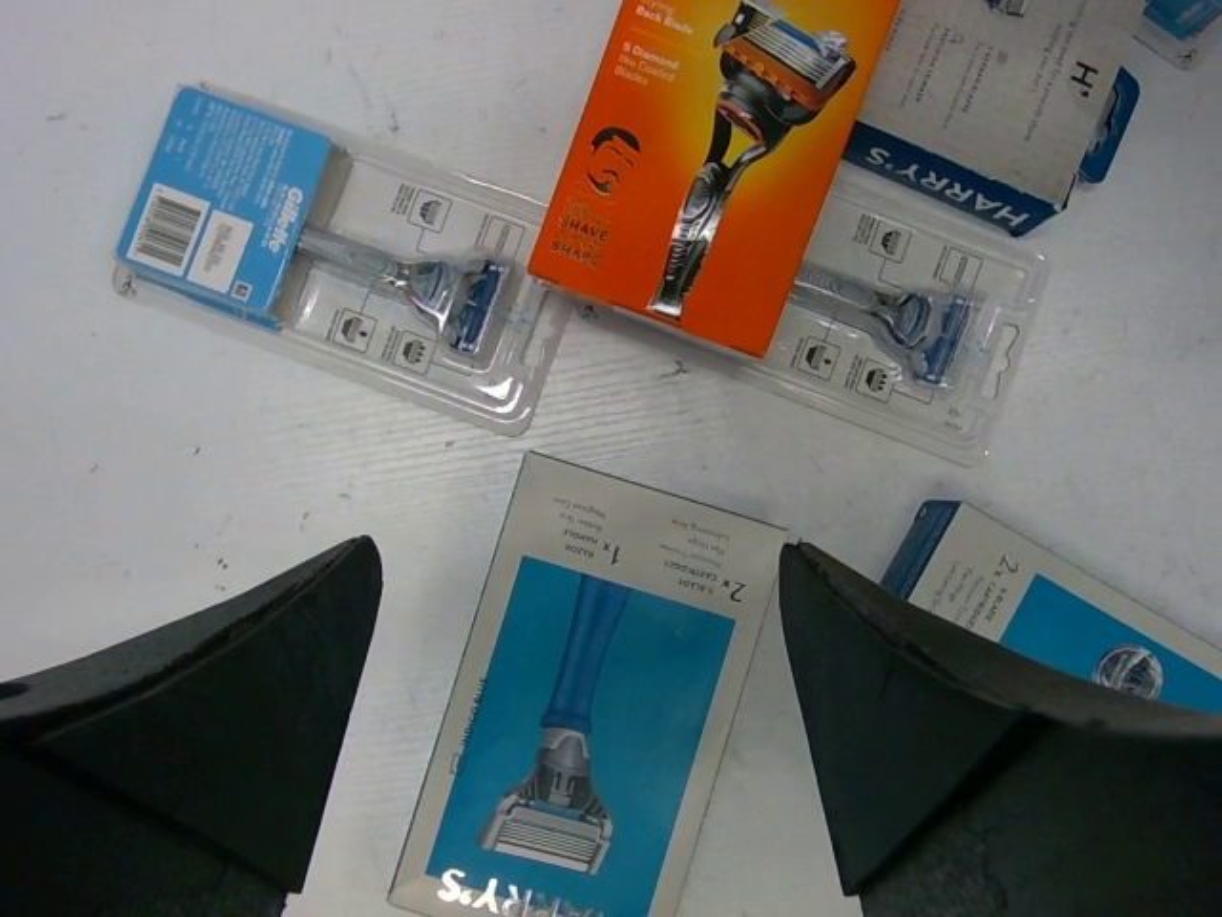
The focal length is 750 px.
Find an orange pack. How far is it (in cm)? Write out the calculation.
Location: (680, 228)
Edge pixels: (590, 94), (831, 180)
Apparent size = sqrt((831 - 590)^2 + (180 - 94)^2) = 256 px
Actual size ≈ 9.8 cm
Distance from the camera = focal length * actual size / apparent size = 750 * 9.8 / 256 = 28.7 cm
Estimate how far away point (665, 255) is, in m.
0.290
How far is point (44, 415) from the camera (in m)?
0.330
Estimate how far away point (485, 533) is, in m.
0.333
